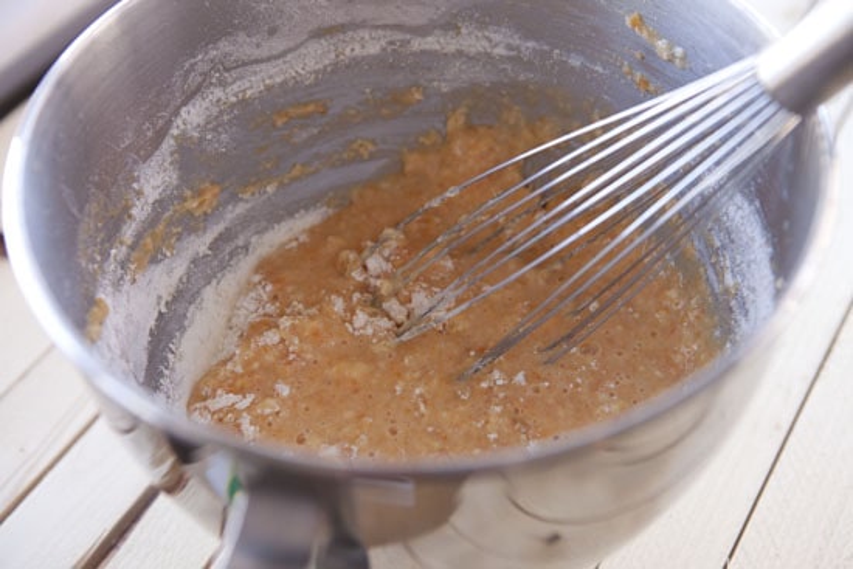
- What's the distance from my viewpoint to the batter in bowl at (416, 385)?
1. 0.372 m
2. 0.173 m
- 1
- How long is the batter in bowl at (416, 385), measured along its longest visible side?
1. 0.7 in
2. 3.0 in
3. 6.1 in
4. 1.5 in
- 3
